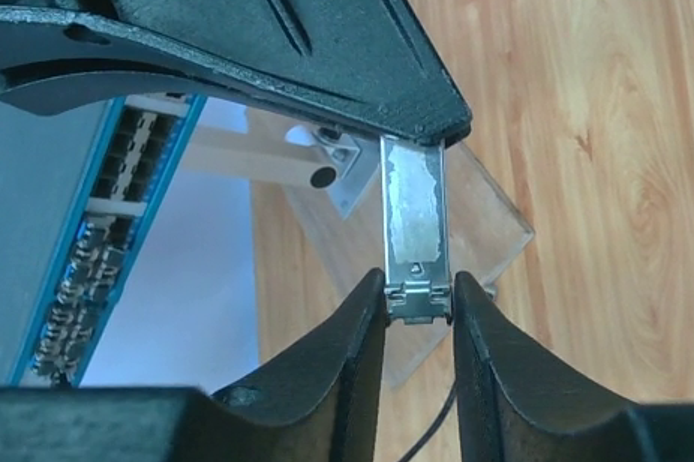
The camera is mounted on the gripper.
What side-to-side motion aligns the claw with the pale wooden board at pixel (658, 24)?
Right by 16.6 centimetres.
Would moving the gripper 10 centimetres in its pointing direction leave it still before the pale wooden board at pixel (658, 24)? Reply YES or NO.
YES.
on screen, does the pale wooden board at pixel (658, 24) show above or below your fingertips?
Above.
